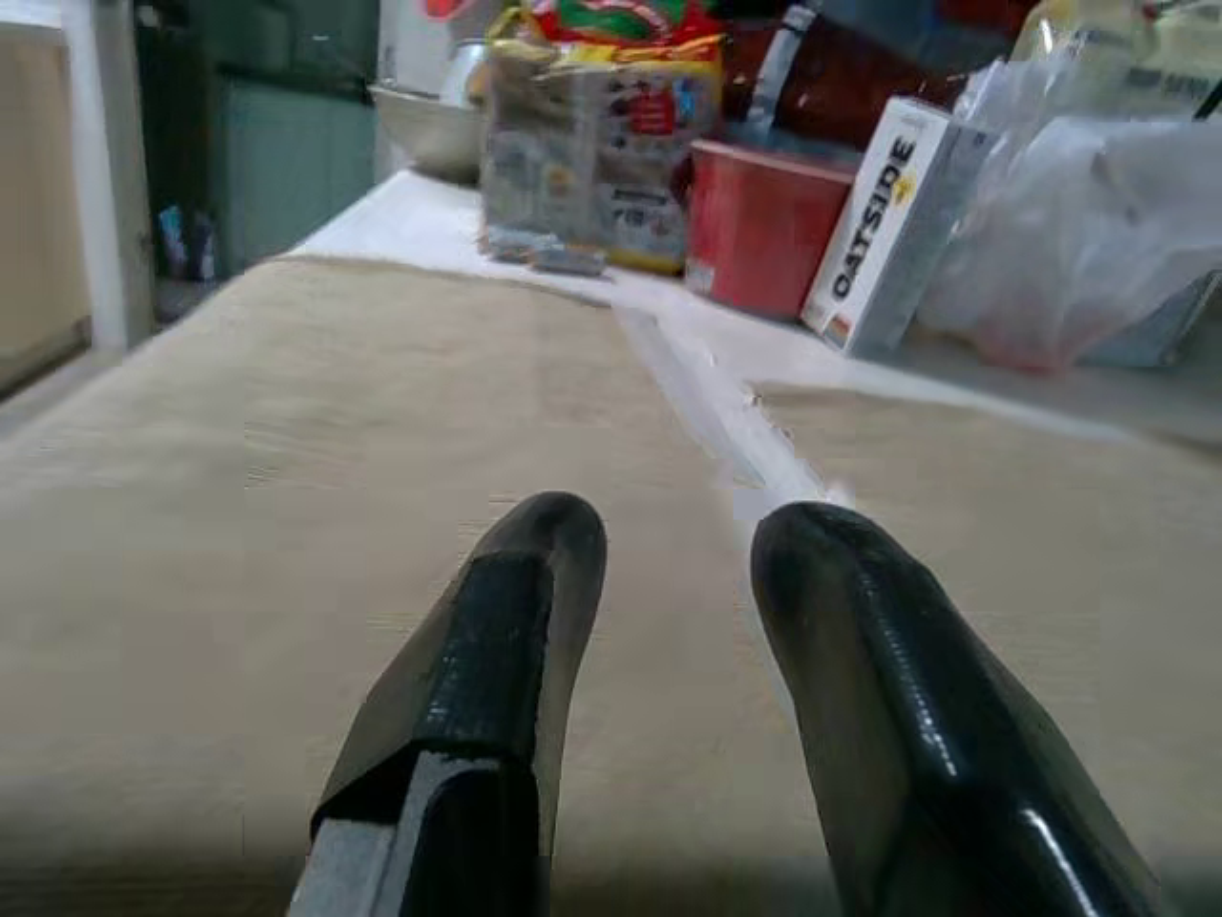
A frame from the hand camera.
Operator: Set the gripper width for the white carton: how wide is it (mm)? Roughly is fine.
Robot: ~53 millimetres
Operator: Depth estimate for the white carton, please. I need it in mm. Roughly is fine.
Robot: ~373 millimetres
Operator: The pale strip — depth (mm)? Roughly is fine.
Robot: ~274 millimetres
Operator: What distance separates the red container from the camera (mm)? Roughly is fine.
Robot: ~414 millimetres
Operator: Please tell me the depth of the table as seen from the camera. I need it in mm. Roughly is fine.
Robot: ~174 millimetres
